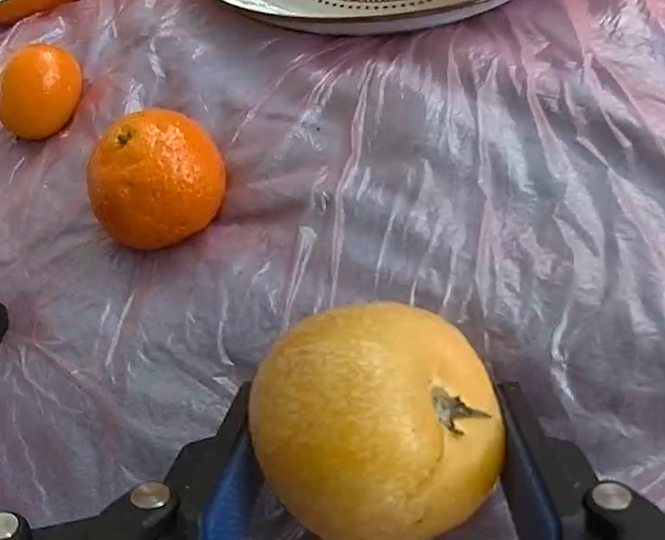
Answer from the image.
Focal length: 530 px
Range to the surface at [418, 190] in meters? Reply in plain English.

The camera is separated from the surface at [418, 190] by 0.150 metres.

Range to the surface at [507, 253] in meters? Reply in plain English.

The camera is separated from the surface at [507, 253] by 0.134 metres.

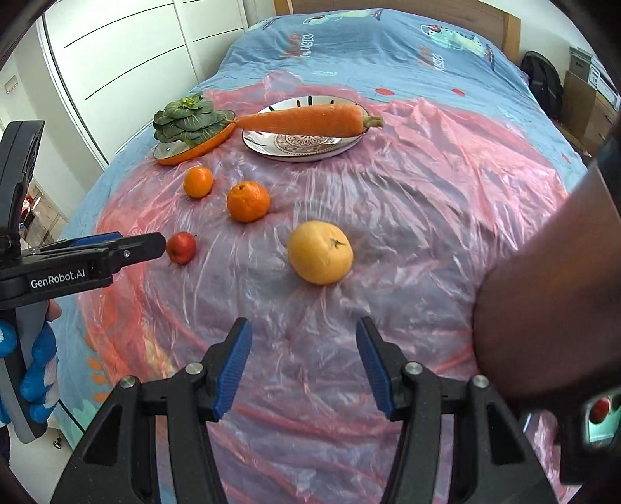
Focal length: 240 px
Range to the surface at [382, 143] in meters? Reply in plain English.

The camera is separated from the surface at [382, 143] by 0.280 metres.

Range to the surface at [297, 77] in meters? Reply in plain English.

The camera is separated from the surface at [297, 77] by 0.400 metres.

